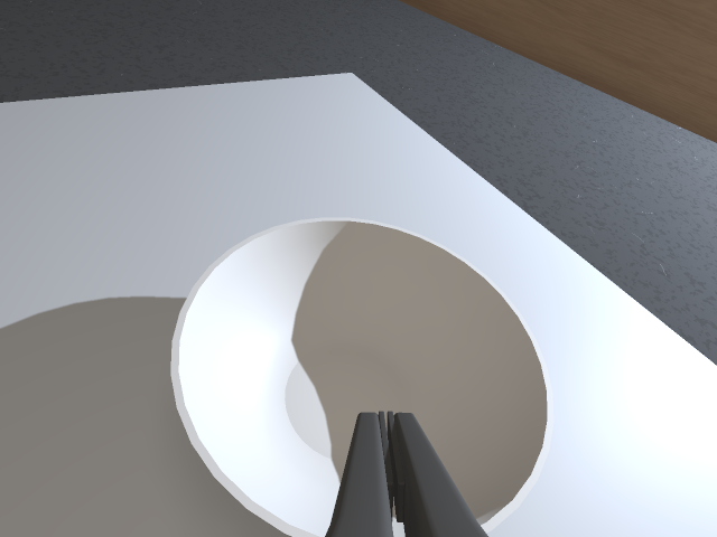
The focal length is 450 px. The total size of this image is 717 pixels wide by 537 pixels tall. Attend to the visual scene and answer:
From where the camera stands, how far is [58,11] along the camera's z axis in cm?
50.8

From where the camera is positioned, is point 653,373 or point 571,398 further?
point 653,373

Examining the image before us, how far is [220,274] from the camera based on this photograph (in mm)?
223

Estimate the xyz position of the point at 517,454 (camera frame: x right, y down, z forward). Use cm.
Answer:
(7.1, 8.3, 19.9)

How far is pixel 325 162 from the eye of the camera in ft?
1.343

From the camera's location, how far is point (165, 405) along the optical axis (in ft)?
0.744

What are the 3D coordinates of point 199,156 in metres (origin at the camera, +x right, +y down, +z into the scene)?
(-0.133, -0.095, 0.377)

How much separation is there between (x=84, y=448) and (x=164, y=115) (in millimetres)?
303

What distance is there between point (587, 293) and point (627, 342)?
4.8 cm

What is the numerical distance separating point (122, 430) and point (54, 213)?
16.9 cm

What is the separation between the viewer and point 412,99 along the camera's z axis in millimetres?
546

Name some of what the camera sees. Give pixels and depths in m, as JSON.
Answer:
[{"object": "bowl", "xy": [351, 350], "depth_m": 0.269}]

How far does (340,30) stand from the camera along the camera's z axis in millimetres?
658

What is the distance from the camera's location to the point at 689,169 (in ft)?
1.889

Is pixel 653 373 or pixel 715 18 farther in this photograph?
pixel 715 18

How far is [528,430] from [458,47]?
675mm

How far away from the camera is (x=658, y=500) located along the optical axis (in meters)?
0.248

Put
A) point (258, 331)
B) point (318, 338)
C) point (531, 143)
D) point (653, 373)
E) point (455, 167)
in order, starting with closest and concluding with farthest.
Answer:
point (258, 331) → point (318, 338) → point (653, 373) → point (455, 167) → point (531, 143)
